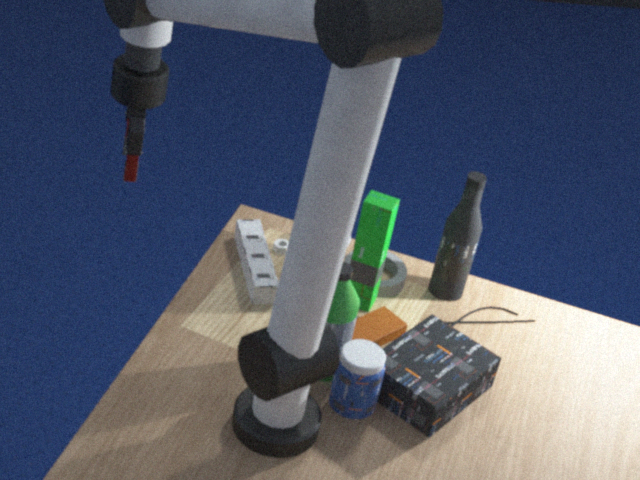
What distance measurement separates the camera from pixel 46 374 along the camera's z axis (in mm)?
2754

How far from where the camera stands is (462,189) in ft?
12.384

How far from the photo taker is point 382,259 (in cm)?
179.4

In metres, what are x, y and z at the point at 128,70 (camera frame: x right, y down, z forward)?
(-0.274, -0.243, 1.617)

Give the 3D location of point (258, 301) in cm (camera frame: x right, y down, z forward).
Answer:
(-9.8, 9.8, 181.0)

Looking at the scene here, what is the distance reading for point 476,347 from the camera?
1716 mm

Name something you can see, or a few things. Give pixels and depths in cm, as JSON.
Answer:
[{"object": "jar", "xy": [357, 379], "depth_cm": 158.1}]

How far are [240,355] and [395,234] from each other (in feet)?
6.603

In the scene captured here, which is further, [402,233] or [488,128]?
[488,128]

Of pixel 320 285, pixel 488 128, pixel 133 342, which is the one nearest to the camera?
pixel 320 285

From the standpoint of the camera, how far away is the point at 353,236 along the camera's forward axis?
3.447m

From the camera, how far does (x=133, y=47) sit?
1596mm

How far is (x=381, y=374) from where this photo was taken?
5.237 feet

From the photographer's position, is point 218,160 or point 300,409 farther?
point 218,160

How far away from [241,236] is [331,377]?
1.088 feet

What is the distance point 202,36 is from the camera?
4.406 metres

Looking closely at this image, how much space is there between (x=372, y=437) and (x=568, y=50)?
356.8cm

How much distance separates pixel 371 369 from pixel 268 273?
317mm
